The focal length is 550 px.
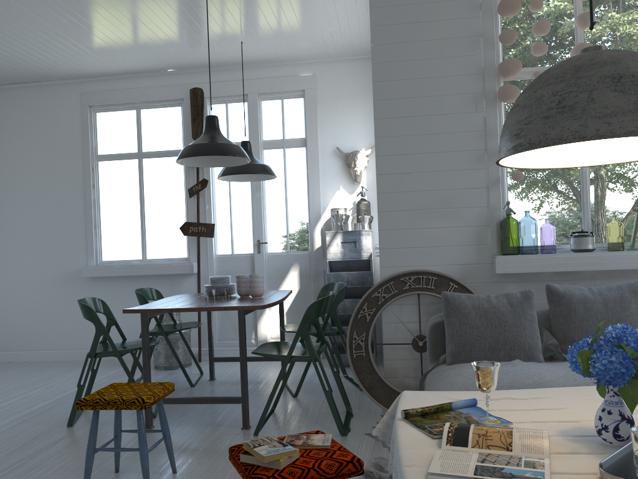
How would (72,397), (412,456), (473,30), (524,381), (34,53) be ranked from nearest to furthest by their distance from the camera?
(412,456) → (524,381) → (473,30) → (72,397) → (34,53)

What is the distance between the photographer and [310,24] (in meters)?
5.75

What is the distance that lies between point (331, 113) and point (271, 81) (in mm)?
858

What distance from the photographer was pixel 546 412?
1989 mm

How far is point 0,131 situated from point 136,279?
2724 millimetres

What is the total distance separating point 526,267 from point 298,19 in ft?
11.1

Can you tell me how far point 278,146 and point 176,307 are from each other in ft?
10.6

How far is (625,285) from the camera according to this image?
379cm

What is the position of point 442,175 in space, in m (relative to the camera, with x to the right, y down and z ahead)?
(0.97, -0.58, 4.35)

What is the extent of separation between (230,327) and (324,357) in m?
1.26

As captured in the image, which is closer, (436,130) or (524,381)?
(524,381)

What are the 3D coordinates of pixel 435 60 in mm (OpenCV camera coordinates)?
(920, -1489, 4349)

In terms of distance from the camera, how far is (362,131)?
677 cm

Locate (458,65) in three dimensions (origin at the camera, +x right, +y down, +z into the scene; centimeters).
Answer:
(109, -144, 433)

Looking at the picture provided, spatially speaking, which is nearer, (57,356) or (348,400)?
(348,400)

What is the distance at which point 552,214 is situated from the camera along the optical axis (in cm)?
431

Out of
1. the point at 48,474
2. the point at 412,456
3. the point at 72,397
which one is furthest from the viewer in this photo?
the point at 72,397

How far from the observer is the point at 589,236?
161 inches

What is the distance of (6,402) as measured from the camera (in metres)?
5.22

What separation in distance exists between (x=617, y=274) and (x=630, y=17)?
197 centimetres

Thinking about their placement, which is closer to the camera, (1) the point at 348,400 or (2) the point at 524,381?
(2) the point at 524,381

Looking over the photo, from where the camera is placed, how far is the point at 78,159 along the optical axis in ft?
23.7

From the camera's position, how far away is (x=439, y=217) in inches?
171
